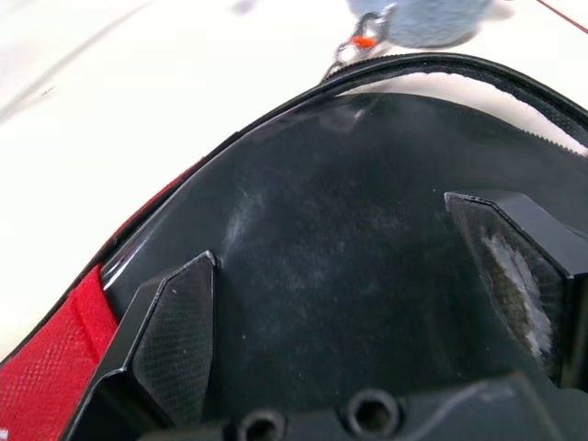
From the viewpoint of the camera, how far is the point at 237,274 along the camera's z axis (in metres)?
0.10

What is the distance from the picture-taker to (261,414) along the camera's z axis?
5.6 cm

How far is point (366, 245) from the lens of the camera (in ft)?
0.34

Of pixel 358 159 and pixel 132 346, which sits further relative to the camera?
pixel 358 159

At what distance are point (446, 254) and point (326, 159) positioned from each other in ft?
0.14

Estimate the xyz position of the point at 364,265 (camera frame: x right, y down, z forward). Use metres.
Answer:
(0.021, 0.013, 0.100)

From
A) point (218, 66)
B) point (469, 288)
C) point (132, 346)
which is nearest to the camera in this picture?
point (132, 346)

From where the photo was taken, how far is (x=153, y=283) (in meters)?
0.08

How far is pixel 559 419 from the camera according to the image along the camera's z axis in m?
0.07

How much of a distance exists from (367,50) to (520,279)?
0.12 m

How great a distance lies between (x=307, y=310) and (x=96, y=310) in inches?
2.15

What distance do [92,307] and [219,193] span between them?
0.152 ft

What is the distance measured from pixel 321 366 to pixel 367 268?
29 millimetres

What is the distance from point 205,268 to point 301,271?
0.086 feet

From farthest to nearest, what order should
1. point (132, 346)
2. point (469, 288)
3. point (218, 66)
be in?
point (218, 66) > point (469, 288) > point (132, 346)

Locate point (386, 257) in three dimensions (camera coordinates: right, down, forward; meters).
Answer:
(0.027, 0.010, 0.100)

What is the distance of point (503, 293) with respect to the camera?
0.07 metres

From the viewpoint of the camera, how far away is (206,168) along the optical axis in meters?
0.11

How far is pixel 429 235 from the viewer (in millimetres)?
98

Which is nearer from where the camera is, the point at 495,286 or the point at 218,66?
the point at 495,286

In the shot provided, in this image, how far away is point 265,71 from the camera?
0.16 m

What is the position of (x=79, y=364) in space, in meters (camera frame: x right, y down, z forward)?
(-0.050, 0.034, 0.085)
